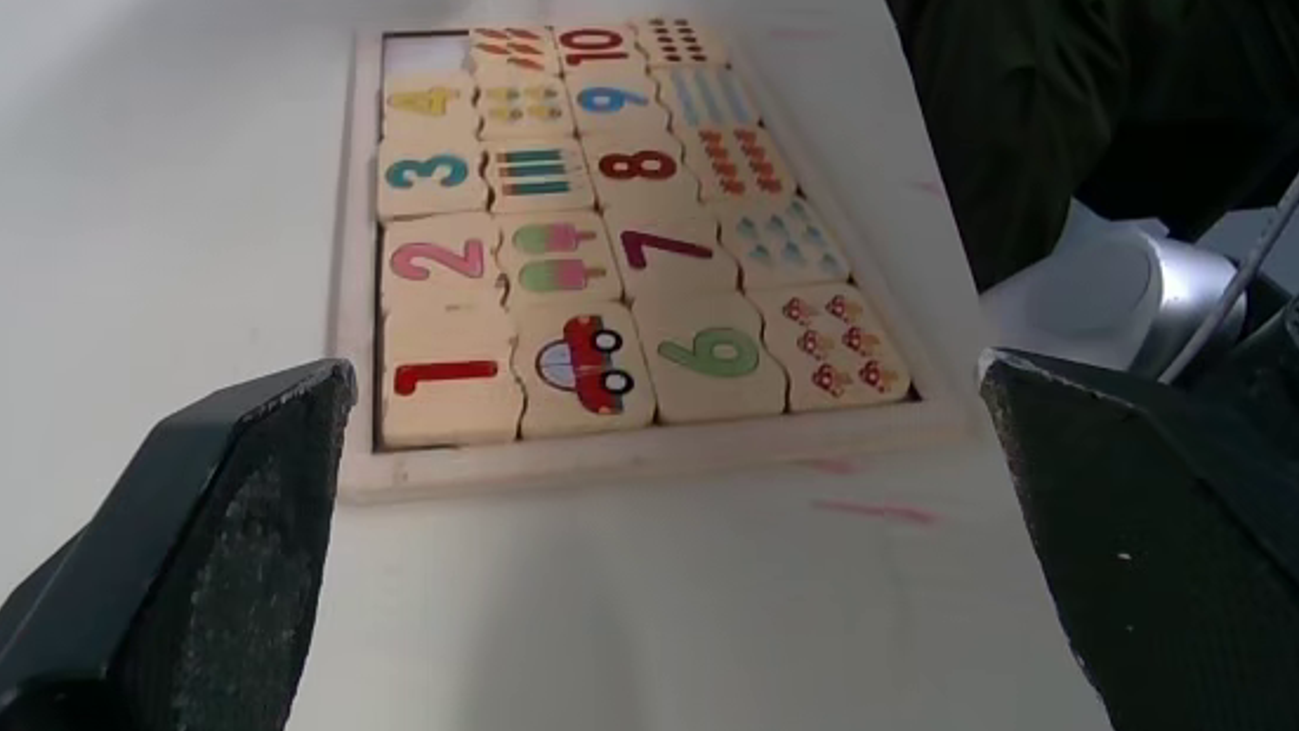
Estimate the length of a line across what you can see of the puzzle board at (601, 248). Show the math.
True span ~ 13.1 cm
Opposite edges: (338, 270), (853, 228)
Span in pixels = sqrt((853 - 338)**2 + (270 - 228)**2) = 517 px
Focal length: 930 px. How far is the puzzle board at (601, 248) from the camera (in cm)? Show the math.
Depth = focal length * true span / span in pixels = 930 * 13.1 / 517 = 23.6 cm
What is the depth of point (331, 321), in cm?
20.9
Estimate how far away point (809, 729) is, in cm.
14.4
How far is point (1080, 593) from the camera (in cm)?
8.3
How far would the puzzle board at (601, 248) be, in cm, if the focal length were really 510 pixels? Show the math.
Depth = focal length * true span / span in pixels = 510 * 13.1 / 517 = 12.9 cm
